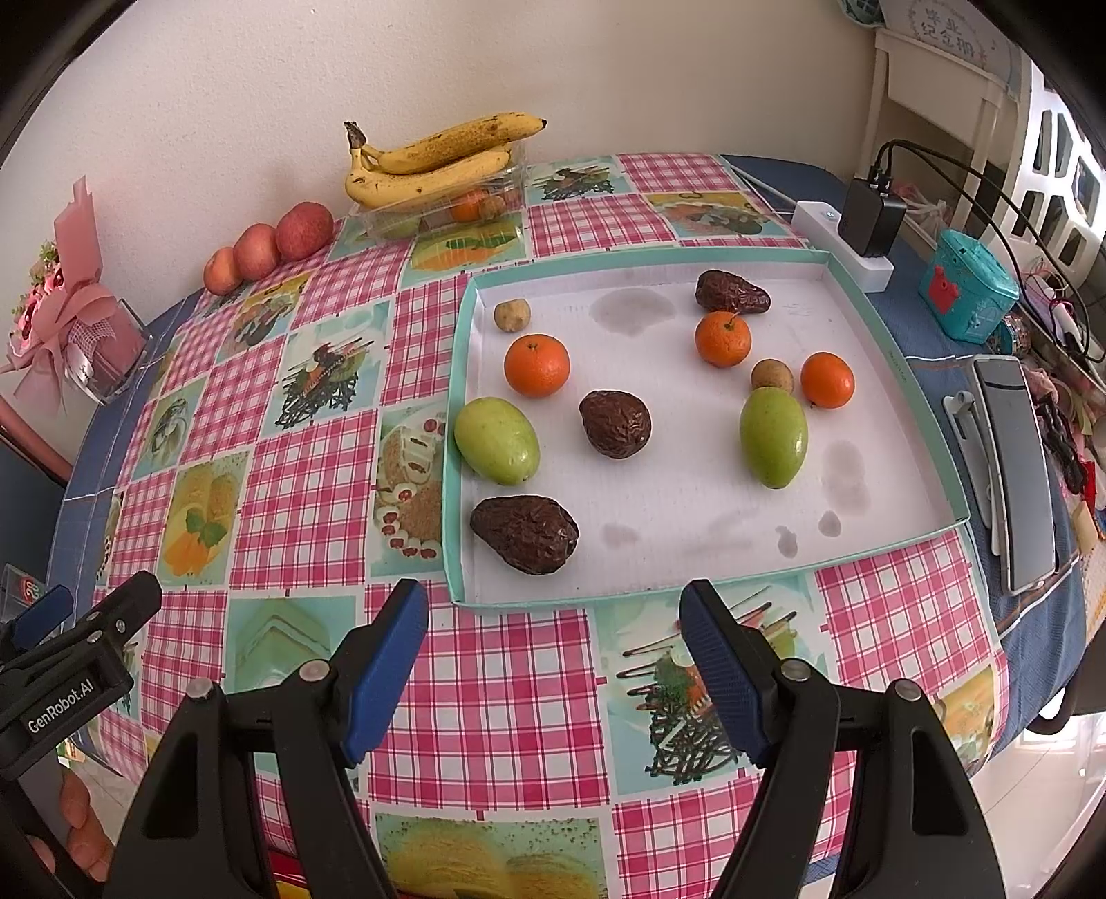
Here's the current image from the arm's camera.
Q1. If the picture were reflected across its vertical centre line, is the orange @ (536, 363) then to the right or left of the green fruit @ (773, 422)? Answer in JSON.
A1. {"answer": "right"}

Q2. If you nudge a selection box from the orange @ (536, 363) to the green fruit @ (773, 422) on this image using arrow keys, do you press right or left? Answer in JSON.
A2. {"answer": "right"}

